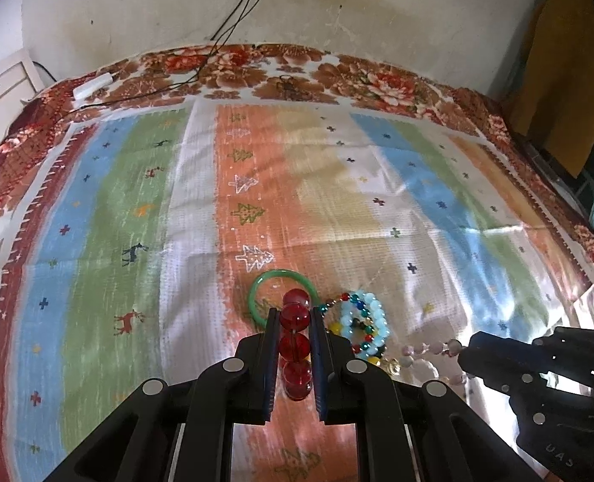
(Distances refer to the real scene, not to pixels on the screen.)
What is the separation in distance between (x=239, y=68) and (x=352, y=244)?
671 mm

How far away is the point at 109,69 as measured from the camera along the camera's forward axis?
1.895 ft

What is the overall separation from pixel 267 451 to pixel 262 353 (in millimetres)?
157

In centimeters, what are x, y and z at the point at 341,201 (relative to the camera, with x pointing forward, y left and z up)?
(37.0, -6.4, 5.7)

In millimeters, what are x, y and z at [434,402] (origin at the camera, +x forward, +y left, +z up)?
(57, -40, -46)

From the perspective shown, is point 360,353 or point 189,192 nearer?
point 360,353

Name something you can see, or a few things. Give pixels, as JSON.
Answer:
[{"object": "red bead bracelet", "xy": [296, 347]}]

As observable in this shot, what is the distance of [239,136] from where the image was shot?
0.442 meters

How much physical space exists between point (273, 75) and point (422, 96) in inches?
20.75

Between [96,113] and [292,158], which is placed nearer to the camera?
[292,158]

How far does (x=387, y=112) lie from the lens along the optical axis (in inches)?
26.23

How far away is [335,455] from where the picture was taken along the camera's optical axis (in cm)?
16.9

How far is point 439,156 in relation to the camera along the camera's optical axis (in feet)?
1.819

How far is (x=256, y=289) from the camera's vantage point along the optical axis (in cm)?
26.7

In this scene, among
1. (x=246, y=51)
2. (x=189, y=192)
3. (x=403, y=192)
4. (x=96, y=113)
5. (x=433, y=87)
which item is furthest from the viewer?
(x=433, y=87)

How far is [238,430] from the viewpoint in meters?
0.172

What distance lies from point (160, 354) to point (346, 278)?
8.39 inches

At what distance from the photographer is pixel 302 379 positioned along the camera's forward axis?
10.7 cm
